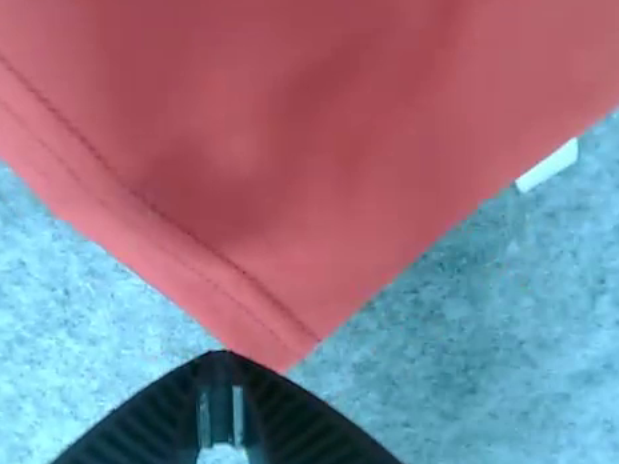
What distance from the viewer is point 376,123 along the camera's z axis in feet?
0.448

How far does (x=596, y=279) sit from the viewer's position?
17.0cm

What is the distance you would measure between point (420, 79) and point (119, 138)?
66mm

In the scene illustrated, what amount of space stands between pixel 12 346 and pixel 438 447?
0.438 feet

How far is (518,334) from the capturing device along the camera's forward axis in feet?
0.578

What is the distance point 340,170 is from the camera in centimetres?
14.1

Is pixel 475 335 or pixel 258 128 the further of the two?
pixel 475 335

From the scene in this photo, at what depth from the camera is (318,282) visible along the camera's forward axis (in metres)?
0.156

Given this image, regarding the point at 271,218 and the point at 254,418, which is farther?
the point at 271,218

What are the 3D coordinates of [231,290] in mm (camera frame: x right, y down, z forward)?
(-20, 15, 153)

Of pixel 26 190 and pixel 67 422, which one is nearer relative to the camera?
pixel 26 190

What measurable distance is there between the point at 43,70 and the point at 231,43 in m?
0.038

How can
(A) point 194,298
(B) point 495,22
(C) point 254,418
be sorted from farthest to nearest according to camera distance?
(A) point 194,298 → (B) point 495,22 → (C) point 254,418

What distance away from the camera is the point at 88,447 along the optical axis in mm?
94

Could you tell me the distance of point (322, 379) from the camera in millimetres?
175

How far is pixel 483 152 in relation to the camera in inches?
5.69

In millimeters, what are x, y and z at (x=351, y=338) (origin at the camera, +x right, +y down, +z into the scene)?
(12, 30, 168)

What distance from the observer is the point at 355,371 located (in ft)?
0.573

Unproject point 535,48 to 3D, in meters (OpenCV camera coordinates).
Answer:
(0.047, -0.038, 0.134)

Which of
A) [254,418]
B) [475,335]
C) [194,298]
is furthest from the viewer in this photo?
[475,335]

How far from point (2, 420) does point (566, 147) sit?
0.546 feet

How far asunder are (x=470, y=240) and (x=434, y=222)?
0.041 ft

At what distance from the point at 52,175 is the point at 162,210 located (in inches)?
0.99
